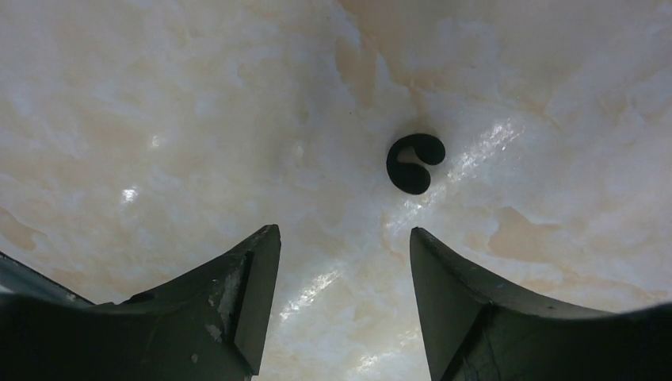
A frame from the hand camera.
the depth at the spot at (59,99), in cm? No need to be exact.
Maybe 17 cm.
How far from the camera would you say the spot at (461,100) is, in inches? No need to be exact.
Estimated at 6 in.
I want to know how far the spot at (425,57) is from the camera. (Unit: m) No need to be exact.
I'd estimate 0.13 m.
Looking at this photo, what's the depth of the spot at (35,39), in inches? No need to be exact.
I'd say 6 in.
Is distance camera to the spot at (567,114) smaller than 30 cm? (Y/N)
Y.
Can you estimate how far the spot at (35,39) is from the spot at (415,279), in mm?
Best guess: 197 mm.
